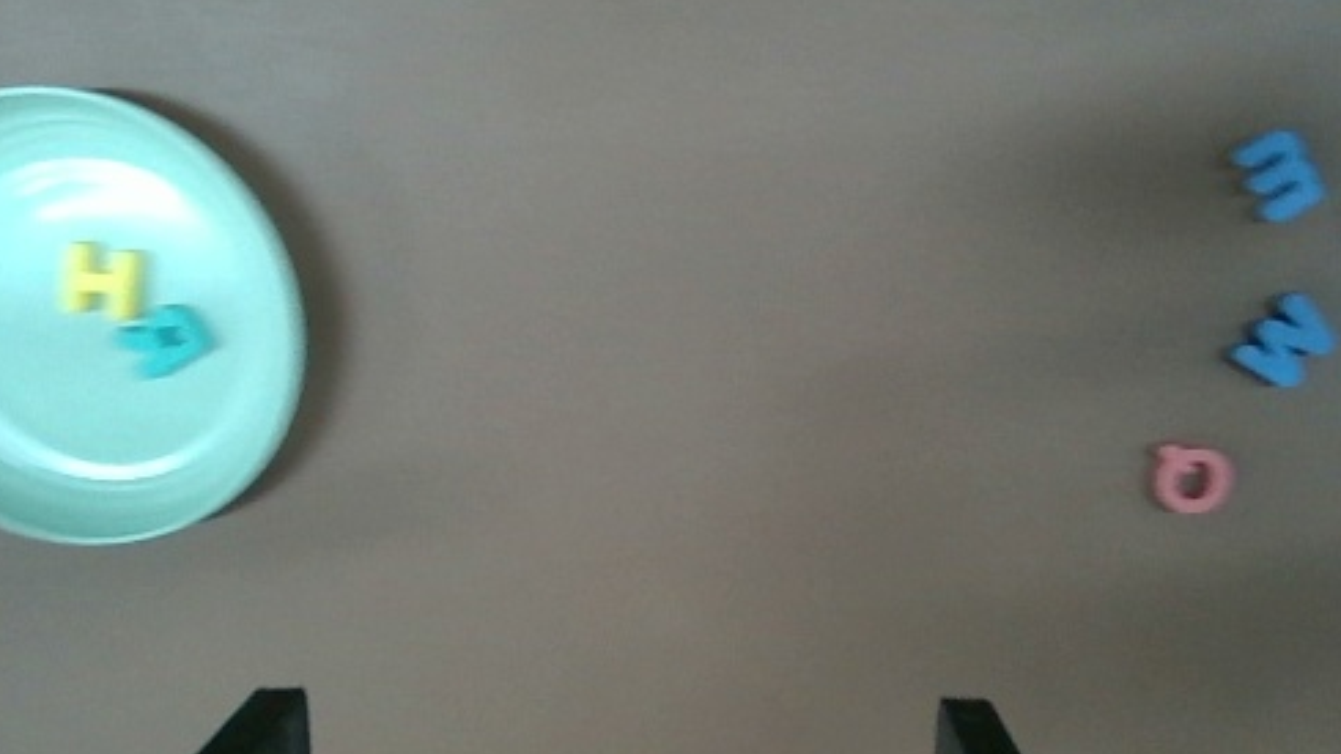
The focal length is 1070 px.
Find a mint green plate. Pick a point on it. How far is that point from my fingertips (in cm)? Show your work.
Where the fingertips would meet: pixel (624, 750), depth ≈ 16.4 cm
Mint green plate: pixel (20, 407), depth ≈ 47.9 cm
Forward = object depth − fingertip depth = 47.9 − 16.4 = 31.5 cm
Right of the fingertips ≈ -29.4 cm
Down from the fingertips ≈ -3.6 cm
Distance = √(forward² + right² + down²) = √(31.5² + (-29.4)² + (-3.6)²) = 43.2 cm
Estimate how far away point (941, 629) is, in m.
0.509
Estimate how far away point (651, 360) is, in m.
0.477
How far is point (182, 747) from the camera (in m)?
0.523
